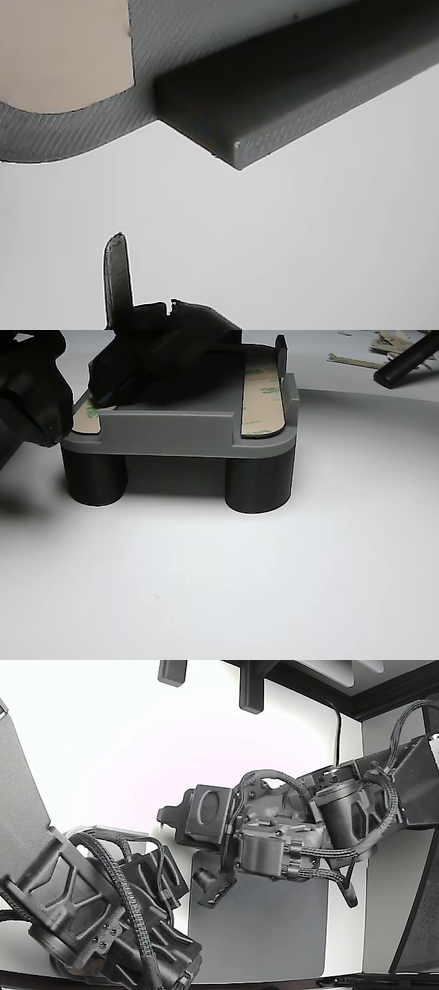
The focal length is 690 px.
In this image, the depth of the spot at pixel <273, 27> is roughly 5 inches.
From where the picture was taken, the dark raised bar seen at <321, 63> is about 5 inches away.
From the viewpoint of this photo, the tape seen at <43, 29> is 4 inches away.
Relative to the camera, the spot at pixel <168, 69> sits at a depth of 5 inches.
Seen from the camera, the spot at pixel <117, 106> lies at a depth of 5 inches.
Taking depth into account, the tape seen at <43, 29> and the dark raised bar seen at <321, 63> are 2 inches apart.
